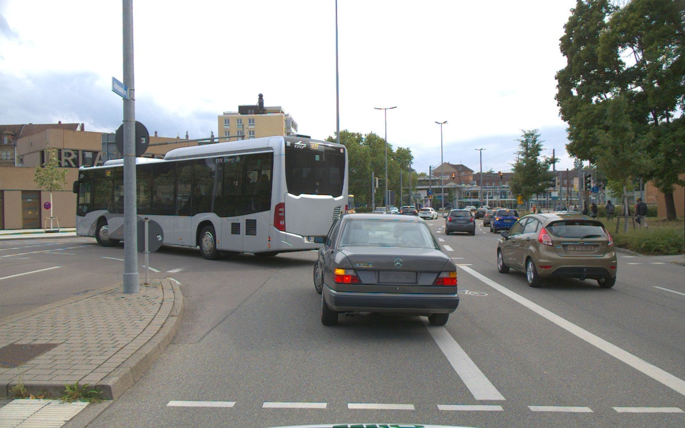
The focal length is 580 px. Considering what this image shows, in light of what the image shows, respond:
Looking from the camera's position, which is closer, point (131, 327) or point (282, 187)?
point (131, 327)

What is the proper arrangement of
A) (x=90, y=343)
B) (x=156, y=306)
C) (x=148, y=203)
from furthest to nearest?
(x=148, y=203)
(x=156, y=306)
(x=90, y=343)

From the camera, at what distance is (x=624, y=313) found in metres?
8.56

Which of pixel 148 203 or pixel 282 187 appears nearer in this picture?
pixel 282 187

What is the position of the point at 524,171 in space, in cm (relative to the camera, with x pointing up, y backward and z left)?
(265, -4106, -1257)

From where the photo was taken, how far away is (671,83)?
108 feet

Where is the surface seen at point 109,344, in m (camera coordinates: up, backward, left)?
(-1.29, -5.80, 2.41)

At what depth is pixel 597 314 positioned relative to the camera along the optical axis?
28.0 feet

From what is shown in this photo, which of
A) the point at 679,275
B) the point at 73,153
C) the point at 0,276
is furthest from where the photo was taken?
the point at 73,153

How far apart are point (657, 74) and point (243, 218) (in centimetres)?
2850

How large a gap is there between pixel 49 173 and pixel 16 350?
37060mm

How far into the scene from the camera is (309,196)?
14.6m

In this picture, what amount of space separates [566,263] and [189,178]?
48.2 feet

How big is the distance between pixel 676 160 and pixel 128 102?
32463 millimetres

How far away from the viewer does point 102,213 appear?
71.7 ft

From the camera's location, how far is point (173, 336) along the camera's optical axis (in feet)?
21.8

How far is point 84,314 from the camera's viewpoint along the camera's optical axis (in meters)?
7.53

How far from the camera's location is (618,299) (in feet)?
32.8

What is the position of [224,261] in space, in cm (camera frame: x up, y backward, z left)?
(-135, -1589, 340)

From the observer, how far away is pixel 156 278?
12182mm

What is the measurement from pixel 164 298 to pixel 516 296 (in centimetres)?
597

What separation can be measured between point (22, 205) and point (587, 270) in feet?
145
